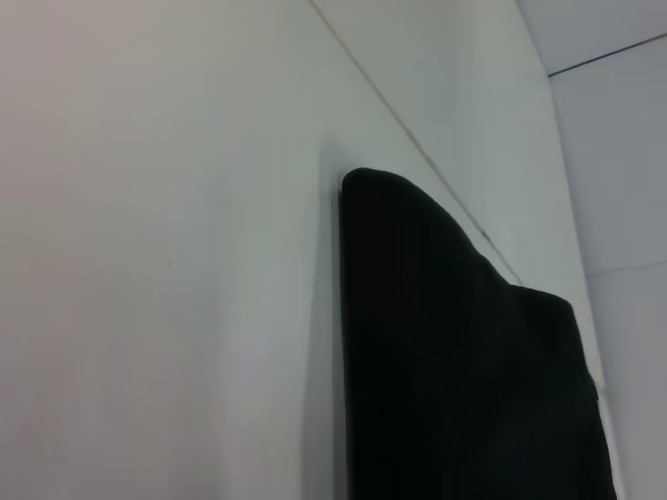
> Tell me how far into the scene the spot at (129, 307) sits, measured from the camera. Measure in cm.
~16.6 cm
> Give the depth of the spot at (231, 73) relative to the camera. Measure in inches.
~9.3 in
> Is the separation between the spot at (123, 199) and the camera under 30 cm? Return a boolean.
true
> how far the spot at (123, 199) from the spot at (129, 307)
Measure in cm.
~3.0 cm
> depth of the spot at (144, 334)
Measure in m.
~0.168 m
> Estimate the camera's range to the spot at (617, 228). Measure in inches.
~35.1 in
